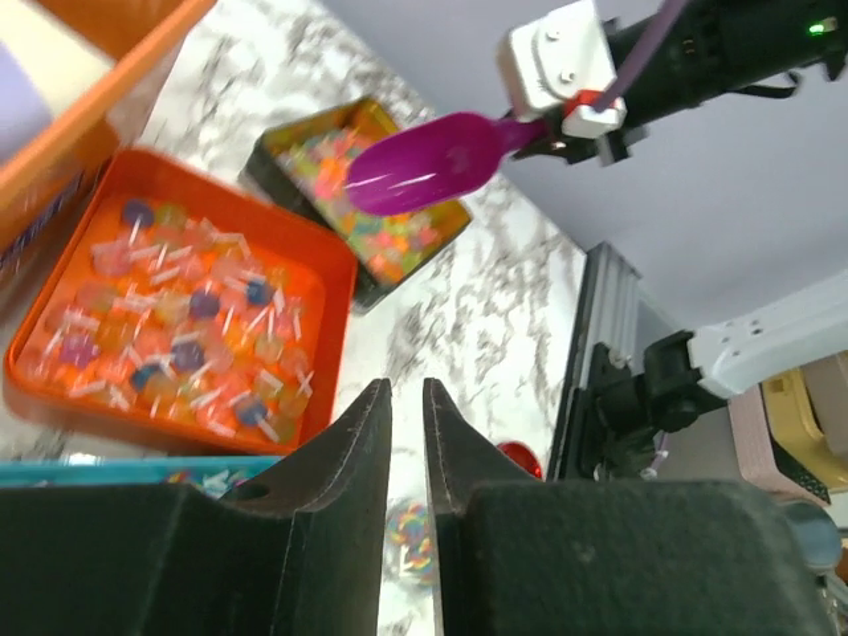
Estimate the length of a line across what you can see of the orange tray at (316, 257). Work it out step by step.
Physical span ≈ 18.9 cm
Edge pixels: (143, 443), (252, 199)
Span in the image = sqrt((252 - 143)^2 + (443 - 199)^2) = 267 px
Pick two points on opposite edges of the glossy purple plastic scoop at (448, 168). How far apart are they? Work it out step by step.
Physical span ≈ 5.7 cm
Edge pixels: (432, 121), (458, 195)
Span in the image = sqrt((458 - 432)^2 + (195 - 121)^2) = 78 px
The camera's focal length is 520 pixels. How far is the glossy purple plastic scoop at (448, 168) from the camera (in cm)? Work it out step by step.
Depth = focal length * physical span / span in the image = 520 * 5.7 / 78 = 38.0 cm
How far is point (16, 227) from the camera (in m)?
0.238
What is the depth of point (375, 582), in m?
0.110
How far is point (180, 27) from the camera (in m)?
0.272
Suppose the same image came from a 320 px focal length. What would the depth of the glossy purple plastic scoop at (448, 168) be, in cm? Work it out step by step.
Depth = focal length * physical span / span in the image = 320 * 5.7 / 78 = 23.4 cm
